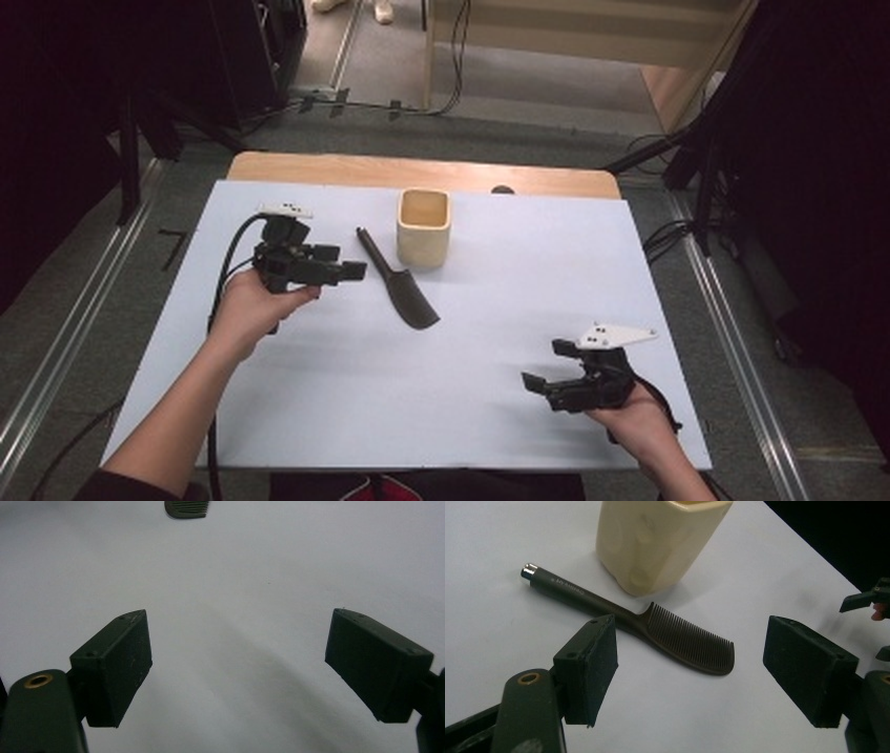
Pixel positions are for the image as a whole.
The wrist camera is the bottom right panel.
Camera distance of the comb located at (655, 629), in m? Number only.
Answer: 0.223
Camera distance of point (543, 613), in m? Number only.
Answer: 0.197
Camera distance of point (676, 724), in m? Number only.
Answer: 0.193
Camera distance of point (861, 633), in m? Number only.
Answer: 0.381
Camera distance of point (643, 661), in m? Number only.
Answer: 0.210
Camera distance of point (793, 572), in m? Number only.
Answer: 0.397
